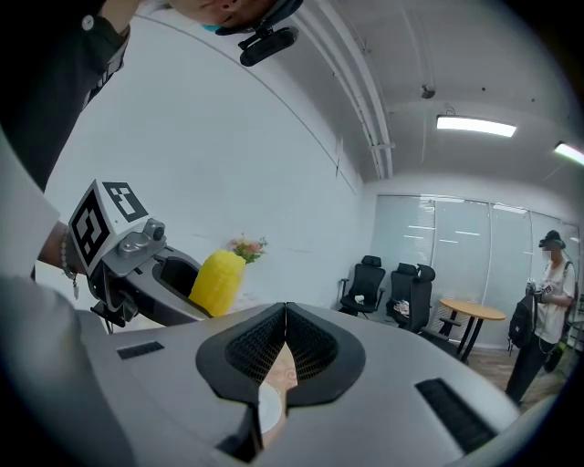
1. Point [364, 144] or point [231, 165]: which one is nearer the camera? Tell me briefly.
Point [231, 165] is in front.
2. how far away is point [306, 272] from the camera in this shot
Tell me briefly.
I'd say 47.2 in.
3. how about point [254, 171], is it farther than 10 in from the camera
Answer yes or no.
Yes.
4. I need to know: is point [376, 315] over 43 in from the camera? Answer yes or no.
Yes.
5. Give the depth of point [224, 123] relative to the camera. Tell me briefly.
Roughly 22.0 in.
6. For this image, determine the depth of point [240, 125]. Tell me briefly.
24.6 in.
